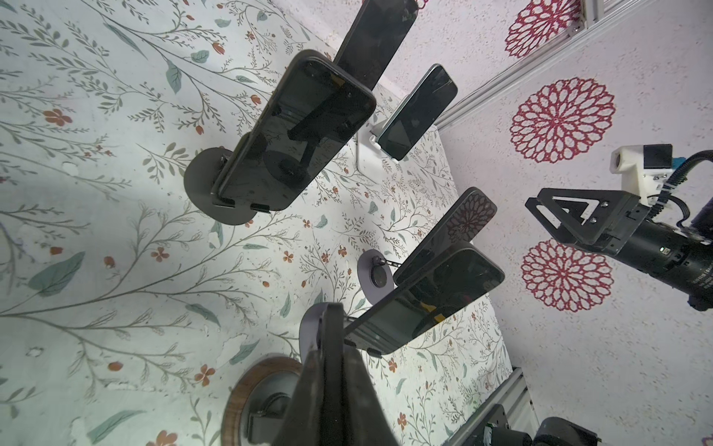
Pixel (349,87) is 6.9 in above the table.
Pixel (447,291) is 6.1 in above the table.
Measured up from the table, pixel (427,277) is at 6.1 in.
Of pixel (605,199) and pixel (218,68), pixel (218,68) is lower.
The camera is 10.1 in above the table.
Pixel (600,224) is 10.2 in above the table.
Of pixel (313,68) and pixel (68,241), pixel (313,68) is higher.
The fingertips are 6.9 in off the table.
